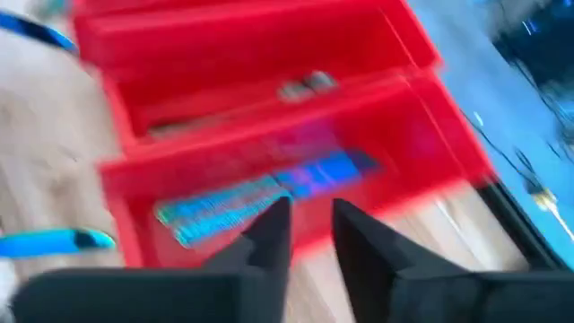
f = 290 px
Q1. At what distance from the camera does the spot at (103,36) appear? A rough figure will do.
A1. About 0.23 m.

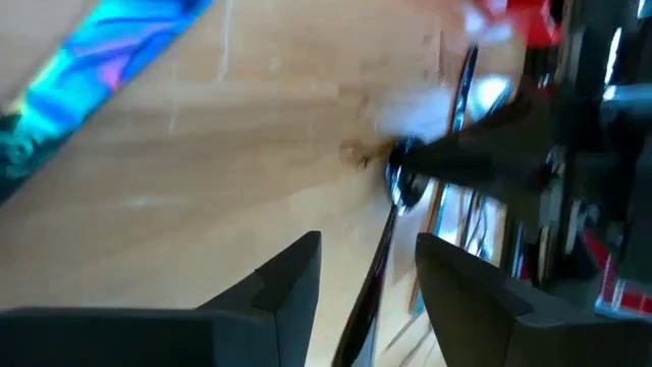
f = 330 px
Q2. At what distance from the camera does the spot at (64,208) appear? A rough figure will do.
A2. About 0.08 m.

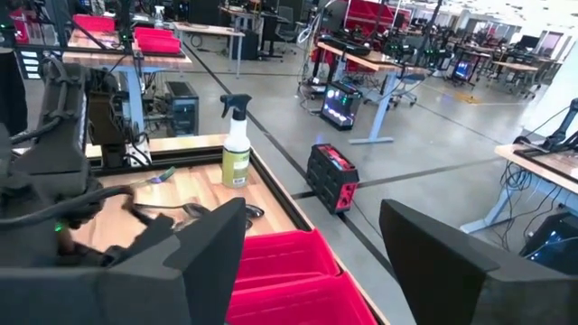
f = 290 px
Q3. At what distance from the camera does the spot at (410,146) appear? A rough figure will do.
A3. About 3.64 m.

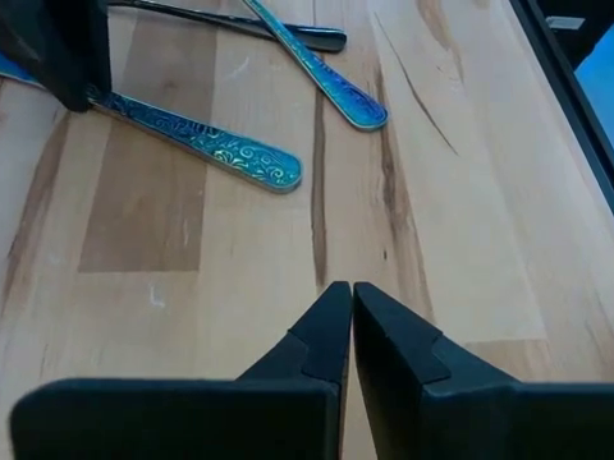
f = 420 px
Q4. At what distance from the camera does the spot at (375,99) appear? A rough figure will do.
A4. About 0.22 m.

